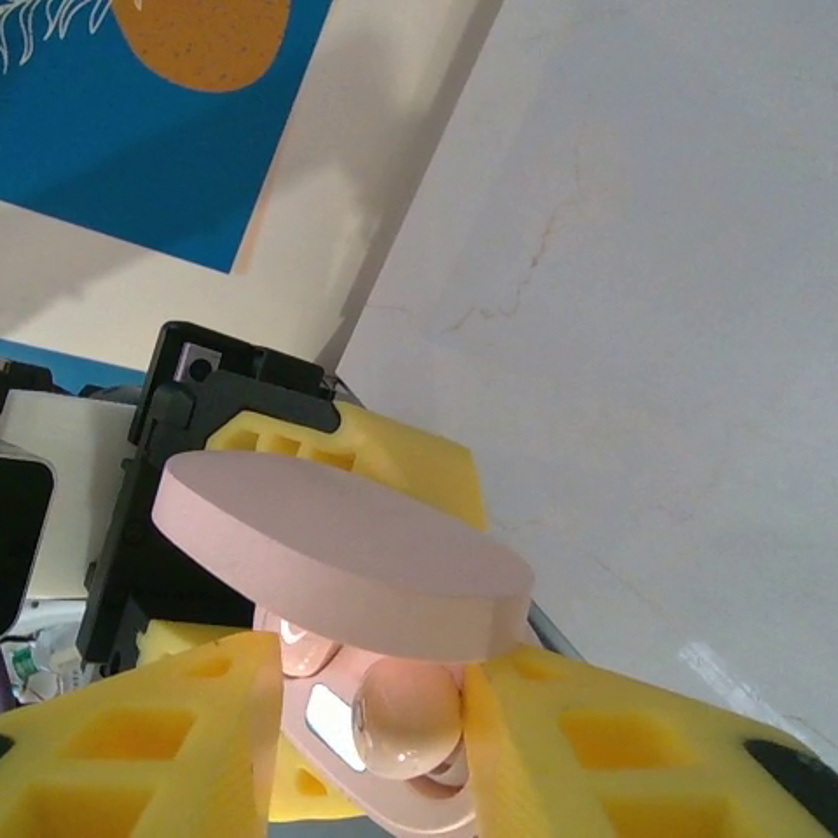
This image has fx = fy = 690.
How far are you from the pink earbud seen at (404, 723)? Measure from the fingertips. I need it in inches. From the fingertips, the distance to the pink earbud seen at (404, 723) comes to 0.4 in.
